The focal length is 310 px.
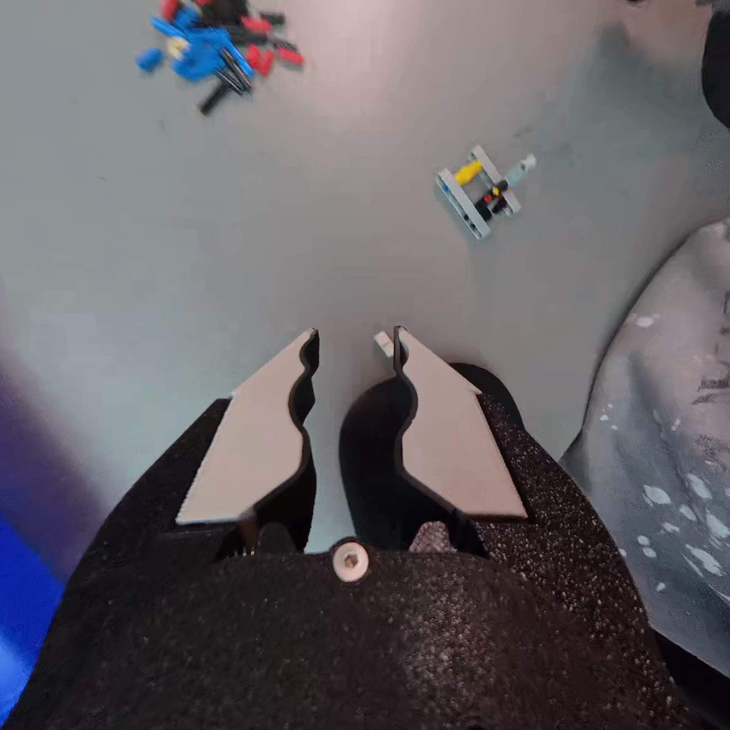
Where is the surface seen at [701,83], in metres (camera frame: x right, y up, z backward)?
(0.301, 0.251, -0.273)

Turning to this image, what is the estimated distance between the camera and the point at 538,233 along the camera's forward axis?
23.3cm

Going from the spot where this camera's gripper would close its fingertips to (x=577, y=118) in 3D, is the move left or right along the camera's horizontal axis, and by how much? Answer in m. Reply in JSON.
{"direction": "right", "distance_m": 0.169}

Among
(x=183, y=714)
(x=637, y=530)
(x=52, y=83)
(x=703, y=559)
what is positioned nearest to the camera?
(x=183, y=714)

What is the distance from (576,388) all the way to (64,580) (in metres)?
0.344

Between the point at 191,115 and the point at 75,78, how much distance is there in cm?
5.9

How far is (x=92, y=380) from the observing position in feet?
0.548

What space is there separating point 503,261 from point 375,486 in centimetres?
18.3

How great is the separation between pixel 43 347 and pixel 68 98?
138 mm

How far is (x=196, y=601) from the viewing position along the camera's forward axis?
4.7 centimetres

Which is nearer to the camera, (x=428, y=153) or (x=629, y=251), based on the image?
(x=428, y=153)

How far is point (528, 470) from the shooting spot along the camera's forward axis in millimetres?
72

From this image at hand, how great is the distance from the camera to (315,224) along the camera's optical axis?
19.7 centimetres

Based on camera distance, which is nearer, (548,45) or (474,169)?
(474,169)

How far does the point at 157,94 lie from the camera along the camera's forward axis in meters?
0.179

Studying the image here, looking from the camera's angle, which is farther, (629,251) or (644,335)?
(629,251)

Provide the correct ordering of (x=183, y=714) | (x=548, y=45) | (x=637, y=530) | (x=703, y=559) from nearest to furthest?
(x=183, y=714) → (x=703, y=559) → (x=637, y=530) → (x=548, y=45)

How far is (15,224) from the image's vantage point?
162 millimetres

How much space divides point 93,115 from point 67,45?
40mm

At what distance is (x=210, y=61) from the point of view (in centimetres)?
18.1

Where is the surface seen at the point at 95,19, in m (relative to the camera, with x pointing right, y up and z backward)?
(-0.152, 0.195, -0.173)

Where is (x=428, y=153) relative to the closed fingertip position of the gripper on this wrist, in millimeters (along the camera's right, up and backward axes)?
(45, 134, -63)

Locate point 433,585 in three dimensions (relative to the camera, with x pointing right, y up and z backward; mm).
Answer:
(11, -35, -49)

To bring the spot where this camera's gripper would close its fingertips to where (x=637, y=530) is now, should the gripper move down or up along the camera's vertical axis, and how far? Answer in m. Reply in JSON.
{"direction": "down", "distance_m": 0.130}

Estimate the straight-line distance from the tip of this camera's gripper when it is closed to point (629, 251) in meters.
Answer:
0.251

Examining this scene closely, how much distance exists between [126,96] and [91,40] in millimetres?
34

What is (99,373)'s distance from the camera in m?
0.168
